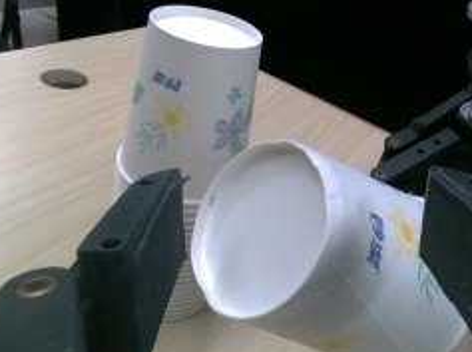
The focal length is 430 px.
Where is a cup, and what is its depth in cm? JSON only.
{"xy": [311, 269], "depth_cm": 12.6}
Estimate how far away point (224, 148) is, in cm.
21.1
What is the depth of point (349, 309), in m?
0.139
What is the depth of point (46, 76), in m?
0.481
